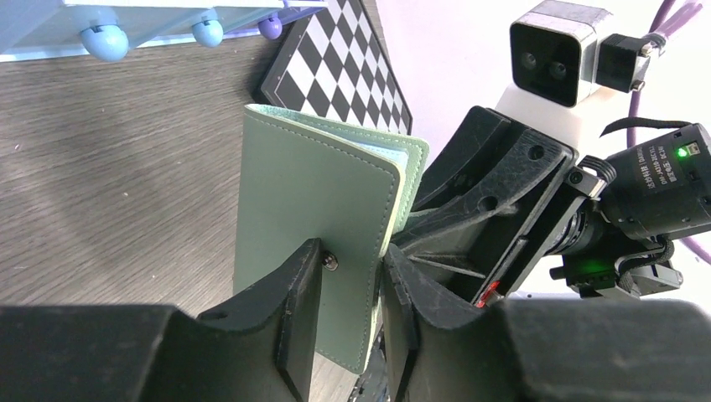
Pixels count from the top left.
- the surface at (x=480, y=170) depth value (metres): 0.197
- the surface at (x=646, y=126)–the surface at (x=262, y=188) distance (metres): 0.244
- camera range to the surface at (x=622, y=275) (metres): 0.255
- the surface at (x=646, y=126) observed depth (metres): 0.231
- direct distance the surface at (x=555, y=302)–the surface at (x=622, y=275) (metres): 0.282
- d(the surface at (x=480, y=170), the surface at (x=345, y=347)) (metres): 0.116
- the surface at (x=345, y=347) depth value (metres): 0.149
